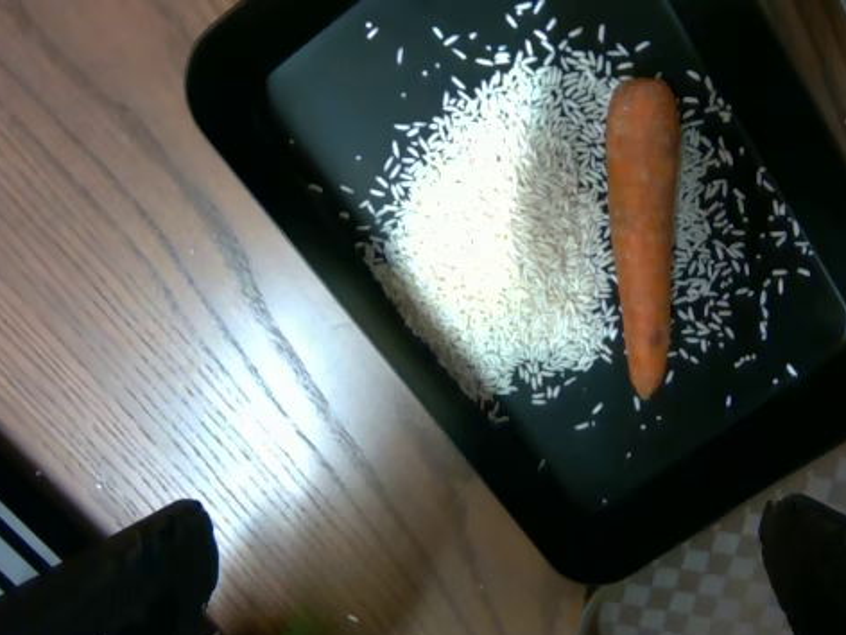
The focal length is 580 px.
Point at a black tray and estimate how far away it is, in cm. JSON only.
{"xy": [291, 79], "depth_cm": 23.7}
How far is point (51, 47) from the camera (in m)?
0.234
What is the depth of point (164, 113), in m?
0.242
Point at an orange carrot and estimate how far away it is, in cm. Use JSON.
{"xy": [642, 108], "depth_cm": 21.6}
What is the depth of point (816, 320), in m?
0.268
